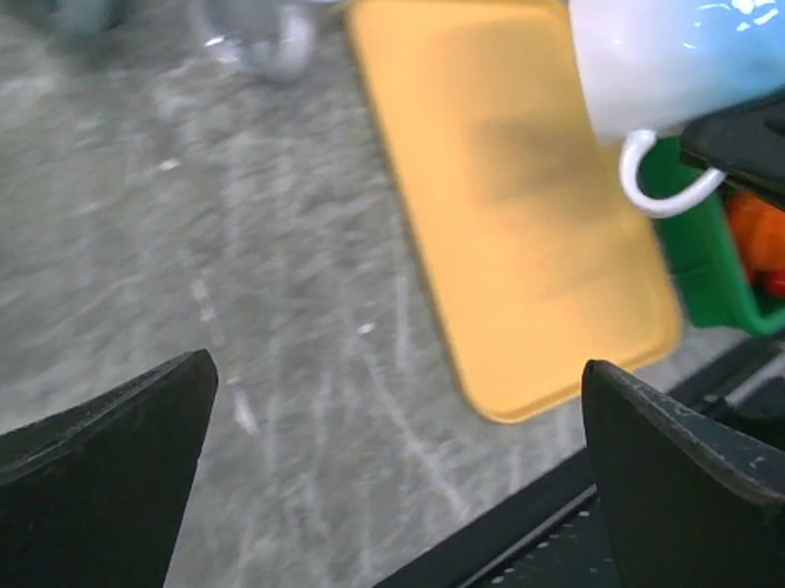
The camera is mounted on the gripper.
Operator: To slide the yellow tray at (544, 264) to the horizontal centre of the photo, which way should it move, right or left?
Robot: left
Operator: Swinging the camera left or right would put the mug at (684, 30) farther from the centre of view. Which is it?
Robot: left
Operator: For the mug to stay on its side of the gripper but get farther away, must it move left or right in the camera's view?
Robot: right
